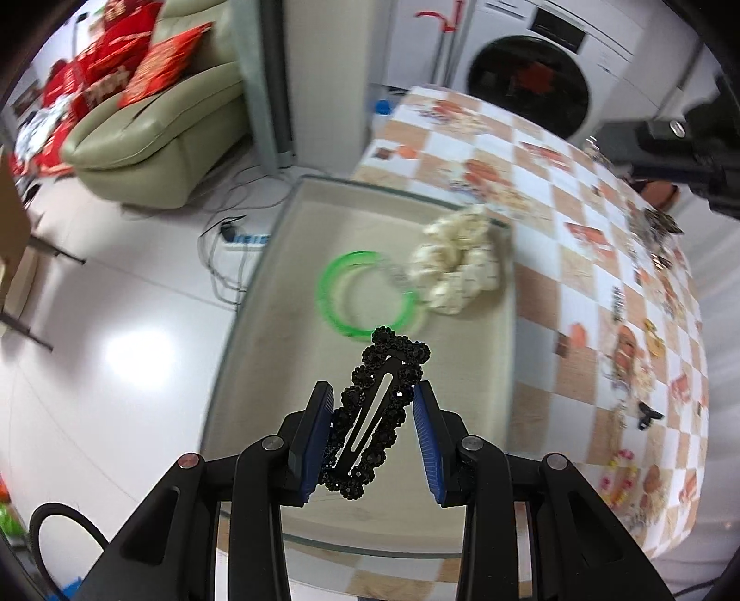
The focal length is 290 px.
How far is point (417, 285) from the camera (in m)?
0.231
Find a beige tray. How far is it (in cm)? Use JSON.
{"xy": [283, 347], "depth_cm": 21.4}
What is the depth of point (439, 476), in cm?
6.7
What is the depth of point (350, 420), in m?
0.114
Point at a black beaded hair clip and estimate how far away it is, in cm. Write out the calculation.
Position in the image: (391, 353)
Edges: (341, 401), (398, 426)
Size in pixels = √((398 - 341)² + (426 - 401)²) = 62 px
True size ≈ 2.6 cm
Depth = focal length × true size / size in pixels = 290 × 2.6 / 62 = 12.2 cm
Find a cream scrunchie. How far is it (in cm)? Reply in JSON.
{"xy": [451, 268], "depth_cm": 23.7}
